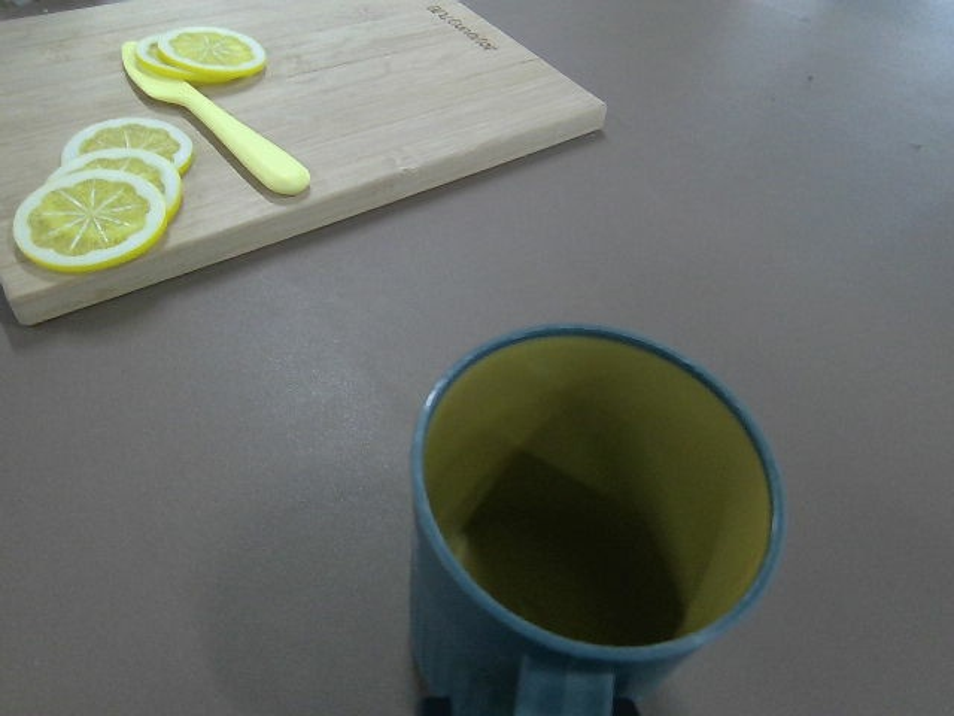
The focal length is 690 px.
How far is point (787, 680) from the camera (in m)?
0.221
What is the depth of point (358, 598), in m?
0.223
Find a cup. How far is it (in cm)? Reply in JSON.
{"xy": [601, 510], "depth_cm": 22.1}
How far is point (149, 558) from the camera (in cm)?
22.4
